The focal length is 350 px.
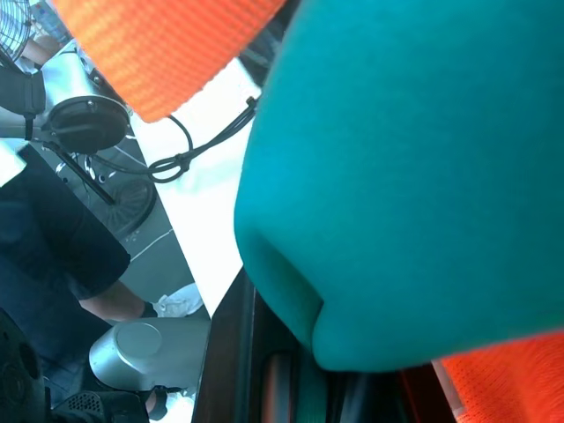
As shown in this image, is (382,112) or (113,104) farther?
(113,104)

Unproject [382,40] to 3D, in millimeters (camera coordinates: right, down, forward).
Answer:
(13, -21, 42)

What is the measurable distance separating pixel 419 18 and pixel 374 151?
0.053ft

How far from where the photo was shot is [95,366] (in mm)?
369

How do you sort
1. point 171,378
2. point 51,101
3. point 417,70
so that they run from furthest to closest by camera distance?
point 171,378 > point 51,101 > point 417,70

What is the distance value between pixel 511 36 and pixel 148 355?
41.7cm

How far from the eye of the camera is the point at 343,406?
5.9cm

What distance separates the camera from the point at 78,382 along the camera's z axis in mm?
364

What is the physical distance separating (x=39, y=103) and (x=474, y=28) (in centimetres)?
32.7

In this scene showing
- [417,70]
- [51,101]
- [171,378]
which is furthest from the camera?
[171,378]

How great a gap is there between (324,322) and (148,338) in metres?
0.389

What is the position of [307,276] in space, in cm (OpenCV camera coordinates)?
(0.5, 1.0, 5.5)

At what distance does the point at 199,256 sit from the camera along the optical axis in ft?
0.911

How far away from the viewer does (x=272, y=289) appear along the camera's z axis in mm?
59

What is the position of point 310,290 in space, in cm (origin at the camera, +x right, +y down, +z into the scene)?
(0.6, 1.3, 5.8)

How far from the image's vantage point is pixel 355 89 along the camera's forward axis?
0.045m

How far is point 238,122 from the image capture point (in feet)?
1.153

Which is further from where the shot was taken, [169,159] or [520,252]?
[169,159]

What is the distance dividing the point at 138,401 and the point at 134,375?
27 mm

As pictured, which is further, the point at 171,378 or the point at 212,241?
the point at 171,378

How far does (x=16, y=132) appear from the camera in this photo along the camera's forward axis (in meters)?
0.277

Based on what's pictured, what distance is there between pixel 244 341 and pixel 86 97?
29.1 cm

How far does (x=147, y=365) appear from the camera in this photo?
0.371 meters
